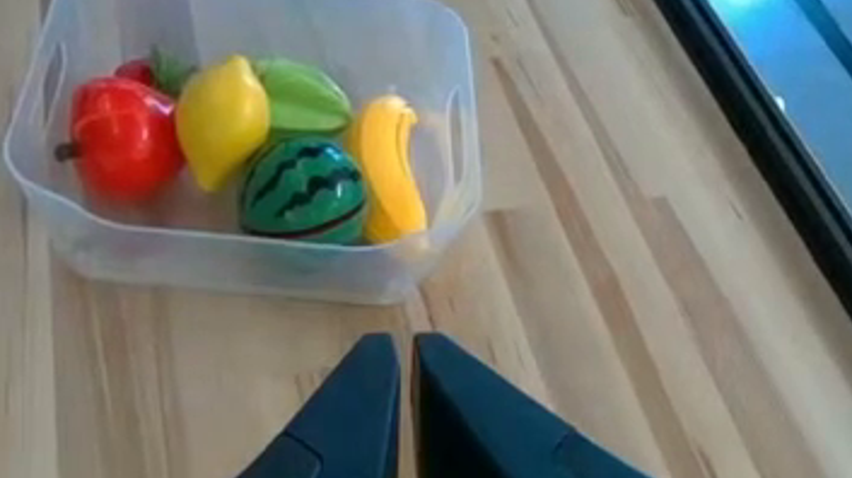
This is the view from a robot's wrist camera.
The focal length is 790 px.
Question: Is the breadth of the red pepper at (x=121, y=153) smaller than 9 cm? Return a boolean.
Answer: true

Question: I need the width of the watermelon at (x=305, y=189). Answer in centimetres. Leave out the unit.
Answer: 5.6

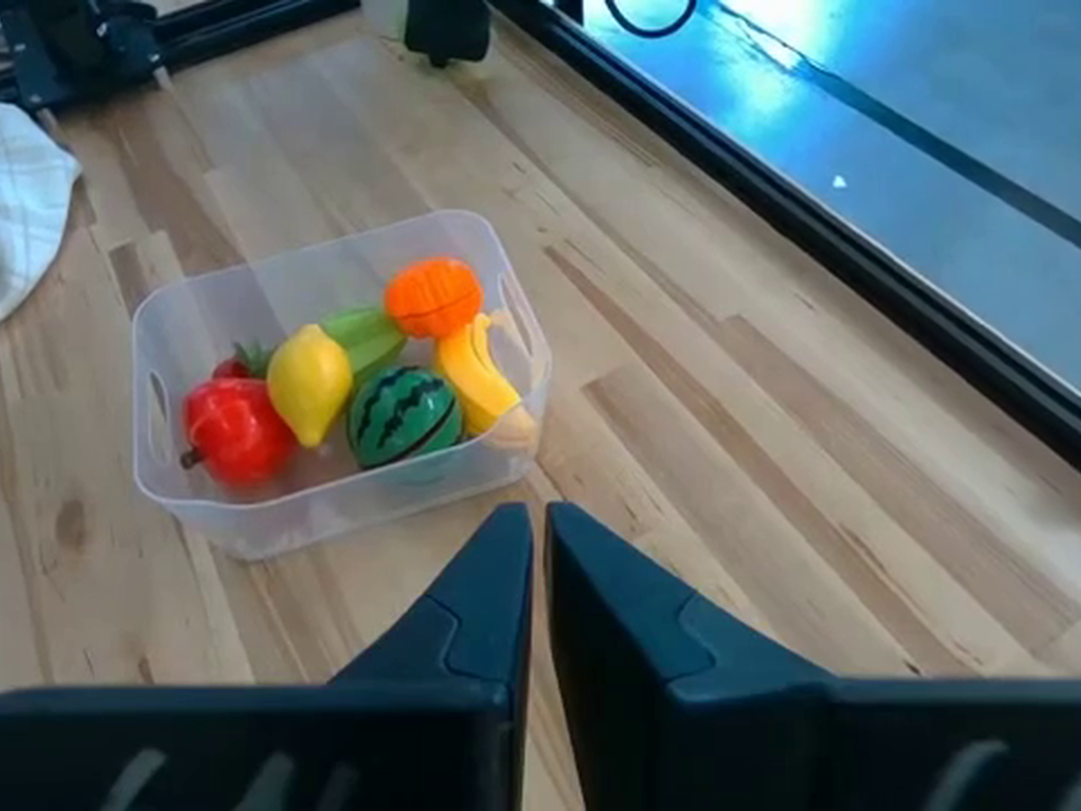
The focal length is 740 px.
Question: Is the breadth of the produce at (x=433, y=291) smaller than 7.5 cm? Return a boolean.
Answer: true

